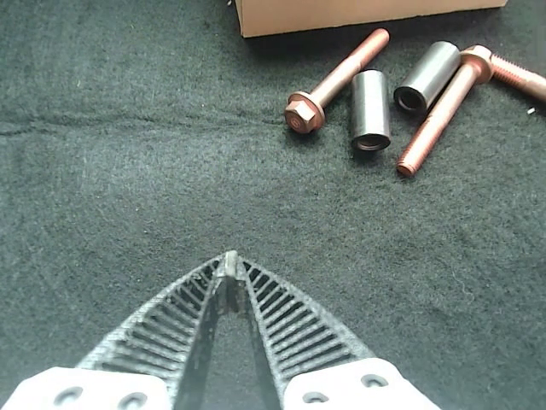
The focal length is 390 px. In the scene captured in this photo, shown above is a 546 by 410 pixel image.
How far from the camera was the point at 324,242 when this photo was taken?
0.529 feet

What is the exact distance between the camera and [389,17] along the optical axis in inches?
7.93

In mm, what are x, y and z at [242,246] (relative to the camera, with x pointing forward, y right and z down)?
(157, -9, 19)

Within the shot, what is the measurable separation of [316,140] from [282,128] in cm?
1.6

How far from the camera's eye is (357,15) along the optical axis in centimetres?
19.6

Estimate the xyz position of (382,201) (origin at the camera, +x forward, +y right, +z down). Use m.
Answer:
(0.169, 0.051, 0.001)

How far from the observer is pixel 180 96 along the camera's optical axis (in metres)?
0.177

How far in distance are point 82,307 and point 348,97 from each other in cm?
14.5

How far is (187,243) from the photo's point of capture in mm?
155

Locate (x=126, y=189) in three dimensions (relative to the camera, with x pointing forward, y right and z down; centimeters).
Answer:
(15.9, -5.7, -0.4)

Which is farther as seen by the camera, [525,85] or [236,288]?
[525,85]

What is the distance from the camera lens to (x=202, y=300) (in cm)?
10.7

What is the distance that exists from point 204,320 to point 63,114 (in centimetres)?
12.5

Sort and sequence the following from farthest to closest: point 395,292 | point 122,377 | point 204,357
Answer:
point 395,292 → point 204,357 → point 122,377

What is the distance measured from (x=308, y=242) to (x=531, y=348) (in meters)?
0.099

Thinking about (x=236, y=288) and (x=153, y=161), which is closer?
(x=236, y=288)

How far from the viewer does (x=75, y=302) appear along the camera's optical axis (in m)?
0.146

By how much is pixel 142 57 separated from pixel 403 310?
0.534 ft

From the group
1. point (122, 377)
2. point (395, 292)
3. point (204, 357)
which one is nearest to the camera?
point (122, 377)

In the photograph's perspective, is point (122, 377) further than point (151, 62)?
No

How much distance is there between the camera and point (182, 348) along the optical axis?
0.088m

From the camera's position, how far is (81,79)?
18.1cm

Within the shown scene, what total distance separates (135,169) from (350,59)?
11.0 centimetres
